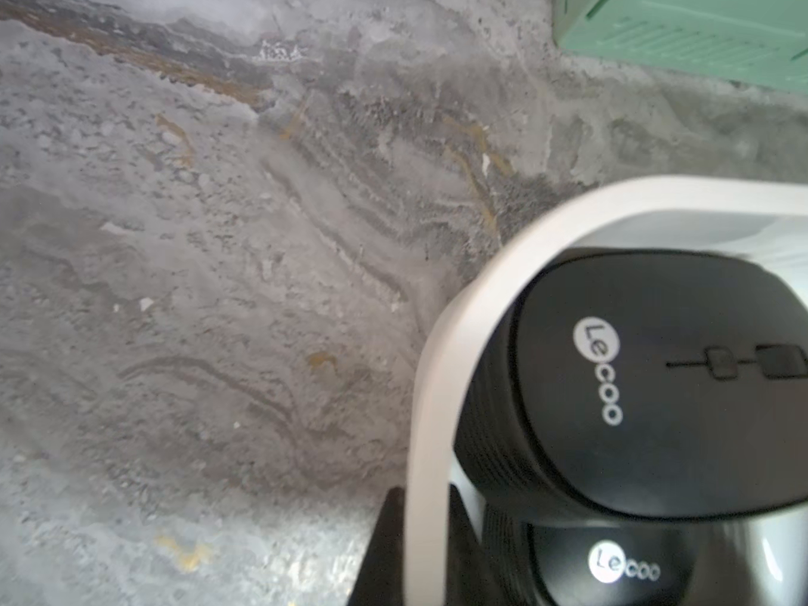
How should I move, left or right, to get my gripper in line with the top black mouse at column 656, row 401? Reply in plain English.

Confirmed: right.

